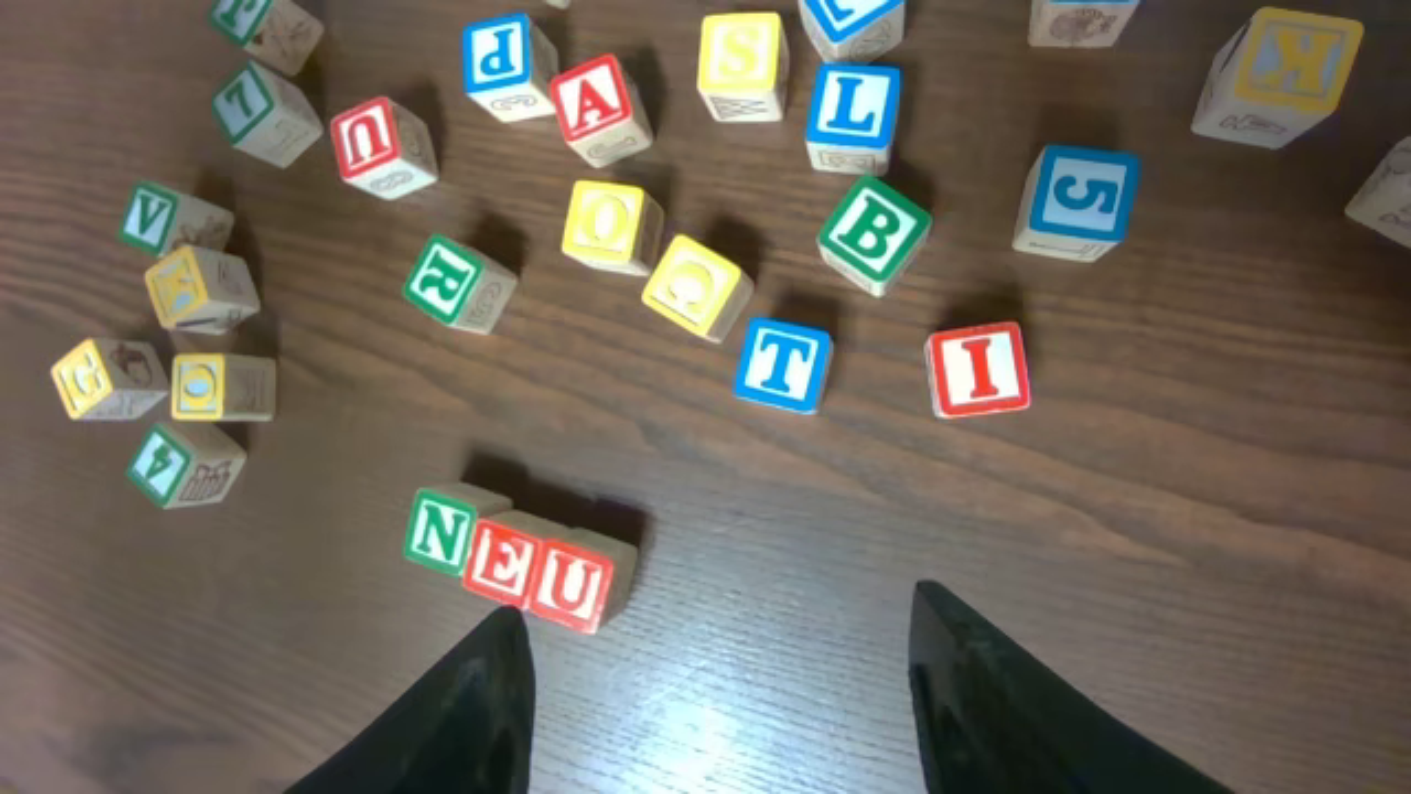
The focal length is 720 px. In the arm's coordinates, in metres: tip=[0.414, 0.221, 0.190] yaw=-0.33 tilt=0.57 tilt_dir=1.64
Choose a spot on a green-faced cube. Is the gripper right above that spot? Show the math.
Green-faced cube: at (878, 223)
Spot straight below the gripper: (818, 528)
Error right in the picture ~ 0.025 m
Error up in the picture ~ 0.110 m
Picture right, in the arm's axes = (cos(yaw), sin(yaw)) = (cos(-0.33), sin(-0.33)) = (0.946, -0.324)
Picture up, in the arm's axes = (-sin(yaw), cos(yaw)) = (0.324, 0.946)
Move = error right * picture right + error up * picture up = 0.025 * (0.946, -0.324) + 0.110 * (0.324, 0.946) = (0.059, 0.096) m
Goal = tip + move = (0.414, 0.221) + (0.059, 0.096) = (0.473, 0.317) m
Length of the move = sqrt(0.059**2 + 0.096**2) = 0.113 m
Lined up (within 0.02 m)? 0.113 >= 0.02, so no
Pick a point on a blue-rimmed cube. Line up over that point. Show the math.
Blue-rimmed cube: at (1081, 188)
Spot straight below the gripper: (818, 528)
Error right in the picture ~ 0.091 m
Error up in the picture ~ 0.118 m
Picture right, in the arm's axes = (cos(yaw), sin(yaw)) = (cos(-0.33), sin(-0.33)) = (0.946, -0.324)
Picture up, in the arm's axes = (-sin(yaw), cos(yaw)) = (0.324, 0.946)
Move = error right * picture right + error up * picture up = 0.091 * (0.946, -0.324) + 0.118 * (0.324, 0.946) = (0.124, 0.082) m
Goal = tip + move = (0.414, 0.221) + (0.124, 0.082) = (0.538, 0.303) m
Length of the move = sqrt(0.124**2 + 0.082**2) = 0.149 m
Lined up already (within 0.02 m)? 0.149 >= 0.02, so no
